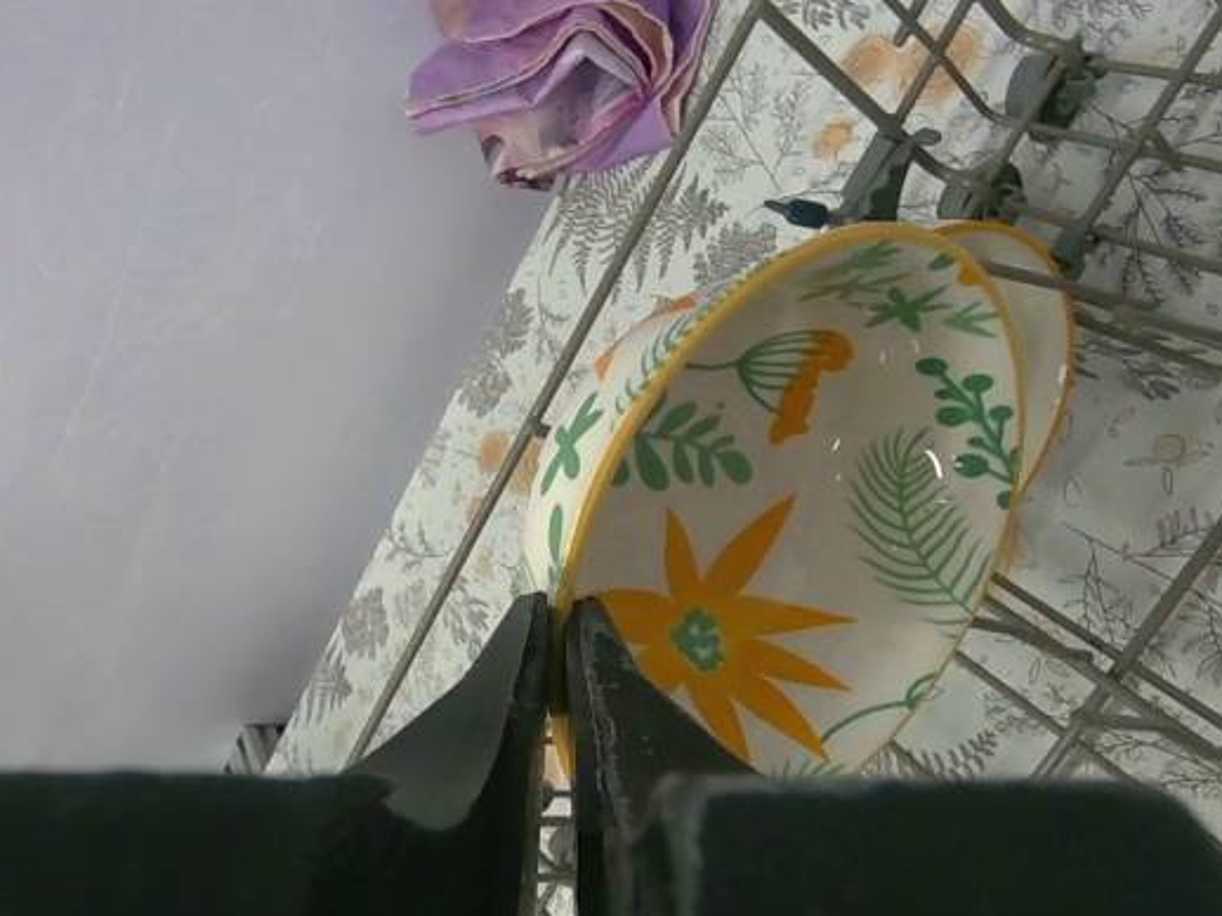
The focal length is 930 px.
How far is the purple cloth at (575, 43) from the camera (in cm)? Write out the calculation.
Physical span ≈ 15.1 cm
Edges: (447, 43), (699, 43)
Apparent span = 699 − 447 = 252 px
Depth = focal length × physical span ÷ apparent span = 930 × 15.1 ÷ 252 = 55.7 cm
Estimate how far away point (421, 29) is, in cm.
57.2
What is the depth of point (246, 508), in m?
0.69
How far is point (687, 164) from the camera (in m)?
0.53
